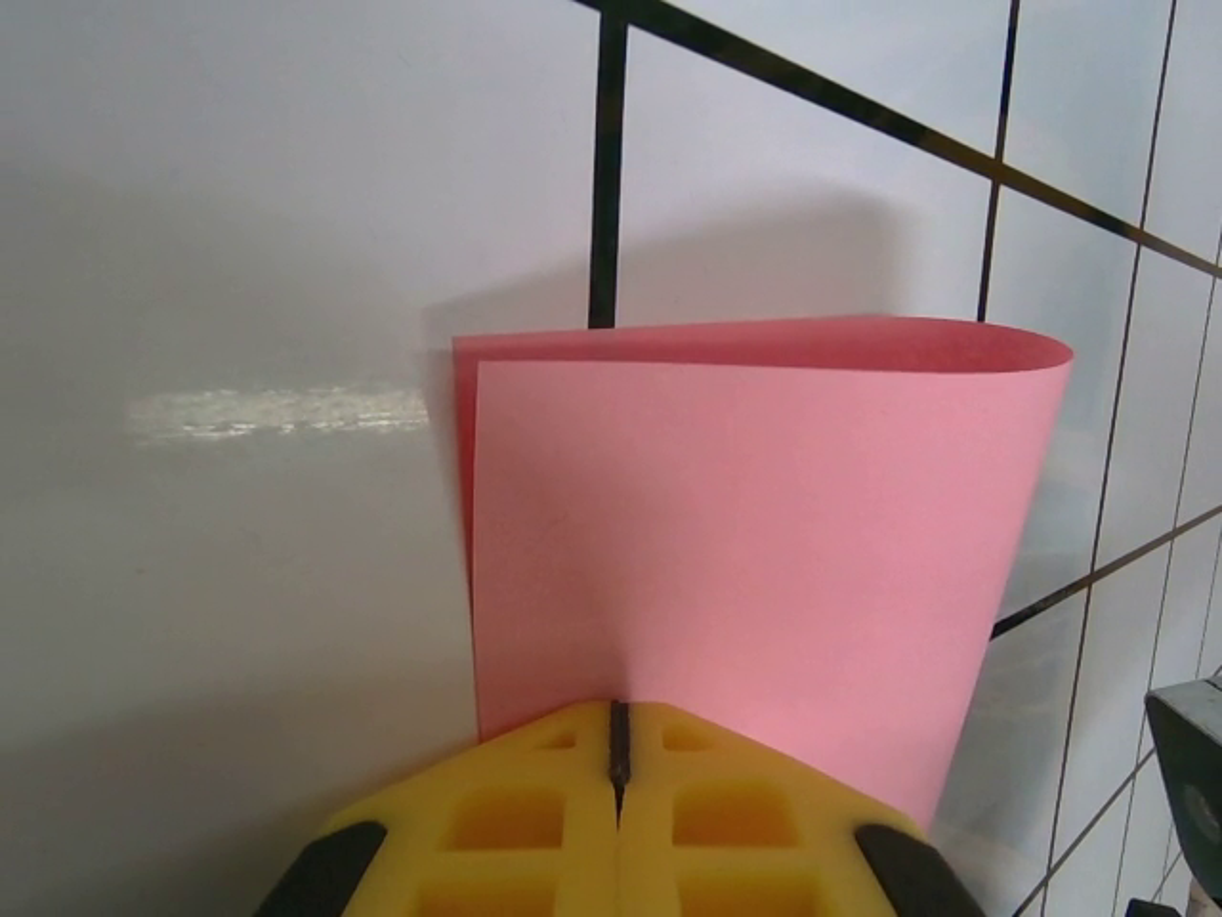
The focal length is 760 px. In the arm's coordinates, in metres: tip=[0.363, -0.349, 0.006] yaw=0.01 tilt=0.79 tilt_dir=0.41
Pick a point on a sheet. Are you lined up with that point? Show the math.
Sheet: pixel (766, 553)
Spot straight below the gripper: (604, 729)
Gap right in the image ~ 0.014 m
Gap up in the image ~ 0.023 m
Image right, in the arm's axes = (cos(yaw), sin(yaw)) = (cos(0.01), sin(0.01)) = (1.000, 0.010)
Image up, in the arm's axes = (-sin(yaw), cos(yaw)) = (-0.010, 1.000)
Move = gap right * image right + gap up * image up = 0.014 * (1.000, 0.010) + 0.023 * (-0.010, 1.000) = (0.014, 0.023) m
New position = tip + move = (0.363, -0.349) + (0.014, 0.023) = (0.377, -0.326) m
Distance to move = sqrt(0.014**2 + 0.023**2) = 0.027 m
Lined up (within 0.02 m)? 0.027 >= 0.02, so no
